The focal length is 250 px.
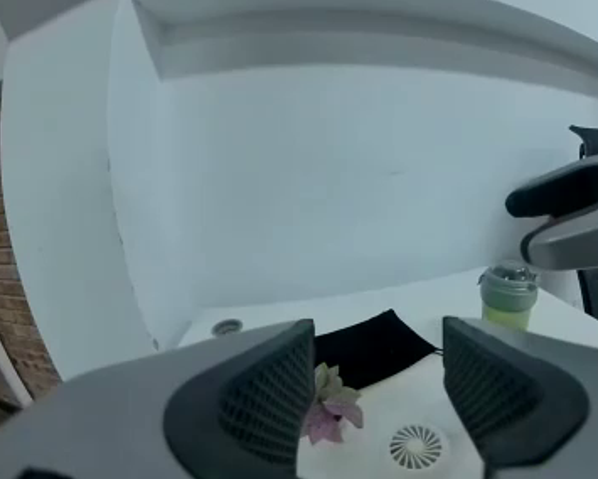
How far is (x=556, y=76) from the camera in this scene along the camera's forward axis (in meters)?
0.472

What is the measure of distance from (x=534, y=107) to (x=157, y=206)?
116.9 cm

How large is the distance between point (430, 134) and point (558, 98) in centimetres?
58.3

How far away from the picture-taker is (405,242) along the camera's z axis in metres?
0.664

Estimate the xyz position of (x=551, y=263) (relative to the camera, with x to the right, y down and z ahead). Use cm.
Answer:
(12.8, 1.9, 9.1)

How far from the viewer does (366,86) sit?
1.848 ft

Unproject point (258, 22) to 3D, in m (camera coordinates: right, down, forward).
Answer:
(-0.143, -0.545, 0.537)

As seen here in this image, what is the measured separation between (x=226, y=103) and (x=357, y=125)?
13.39 inches

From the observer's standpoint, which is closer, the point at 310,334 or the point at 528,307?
the point at 310,334

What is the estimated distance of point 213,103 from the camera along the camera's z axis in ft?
1.982

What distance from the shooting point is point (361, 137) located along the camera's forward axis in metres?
0.600

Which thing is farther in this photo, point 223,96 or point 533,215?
point 223,96

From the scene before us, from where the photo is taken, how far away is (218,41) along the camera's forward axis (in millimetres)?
559

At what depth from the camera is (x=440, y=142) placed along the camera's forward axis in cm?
58.4

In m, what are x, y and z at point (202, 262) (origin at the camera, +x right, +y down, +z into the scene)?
(-0.259, 0.064, 0.711)

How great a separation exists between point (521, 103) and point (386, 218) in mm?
601

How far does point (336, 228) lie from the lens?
2.184ft

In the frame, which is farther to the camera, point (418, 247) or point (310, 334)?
point (418, 247)

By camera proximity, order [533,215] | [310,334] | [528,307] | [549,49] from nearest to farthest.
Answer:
1. [310,334]
2. [533,215]
3. [528,307]
4. [549,49]

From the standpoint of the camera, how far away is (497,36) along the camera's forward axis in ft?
1.539

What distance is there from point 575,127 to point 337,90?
0.667 m

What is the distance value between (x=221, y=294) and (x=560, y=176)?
760 millimetres

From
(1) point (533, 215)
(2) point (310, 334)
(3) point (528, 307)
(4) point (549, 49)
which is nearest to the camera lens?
(2) point (310, 334)
